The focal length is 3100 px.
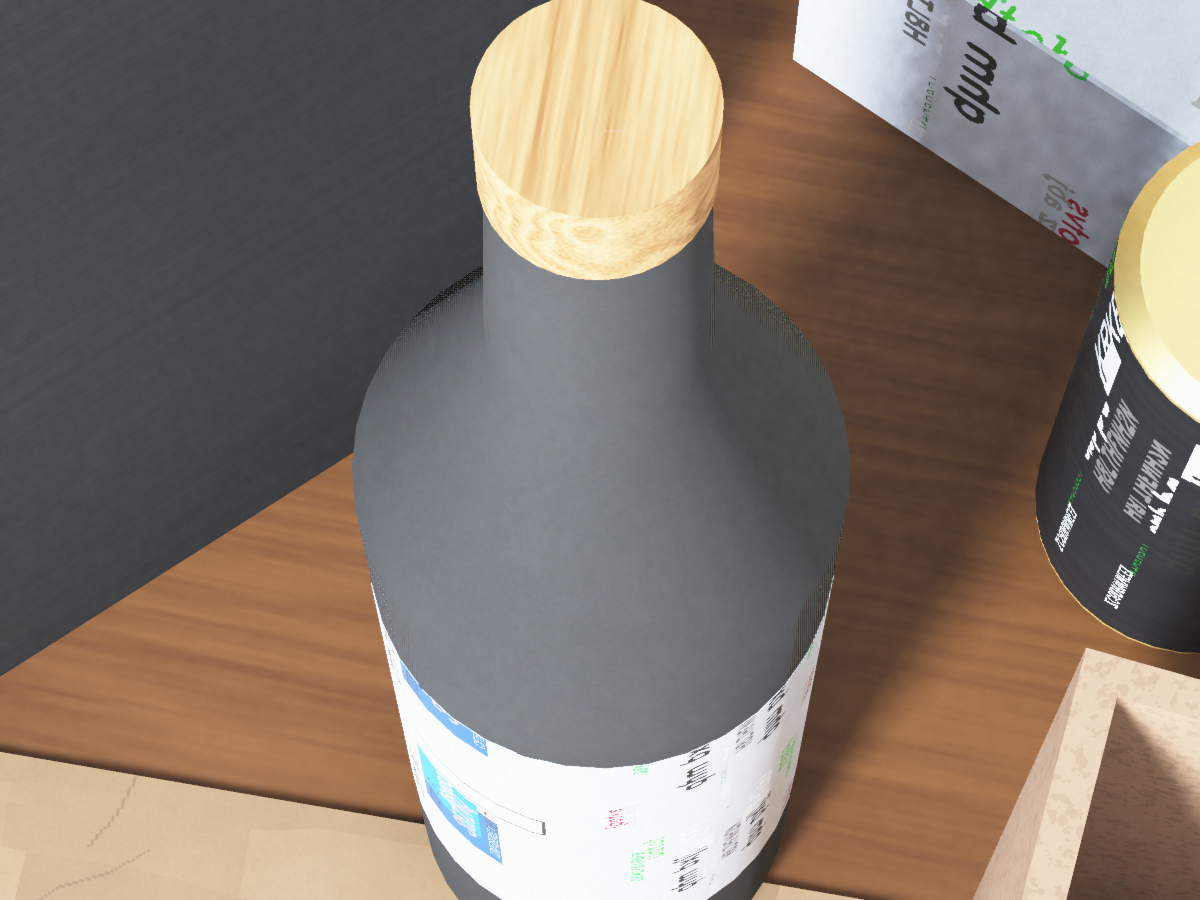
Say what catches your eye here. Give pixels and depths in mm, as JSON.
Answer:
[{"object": "bottle", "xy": [601, 493], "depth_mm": 428}]

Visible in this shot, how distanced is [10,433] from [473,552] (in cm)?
15.1

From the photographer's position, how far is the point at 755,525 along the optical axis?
446mm

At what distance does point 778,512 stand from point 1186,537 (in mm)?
170

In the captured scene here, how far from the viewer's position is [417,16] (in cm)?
53.1

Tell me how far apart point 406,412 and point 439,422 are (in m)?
0.013

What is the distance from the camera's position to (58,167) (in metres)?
0.498

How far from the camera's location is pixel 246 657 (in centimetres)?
65.8

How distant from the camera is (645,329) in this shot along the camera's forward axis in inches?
15.49

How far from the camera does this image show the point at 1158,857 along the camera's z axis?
54.4cm

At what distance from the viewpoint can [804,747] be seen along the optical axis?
651 mm

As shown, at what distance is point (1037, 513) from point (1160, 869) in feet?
0.419

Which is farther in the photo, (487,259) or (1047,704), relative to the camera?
(1047,704)

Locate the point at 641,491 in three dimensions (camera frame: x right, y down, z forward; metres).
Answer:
(0.006, 0.006, 0.428)

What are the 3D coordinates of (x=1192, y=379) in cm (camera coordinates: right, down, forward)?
(10.5, -1.2, 54.9)

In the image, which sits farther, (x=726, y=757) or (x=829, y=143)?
(x=829, y=143)

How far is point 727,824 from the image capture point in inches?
21.70

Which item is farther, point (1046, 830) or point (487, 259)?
point (1046, 830)
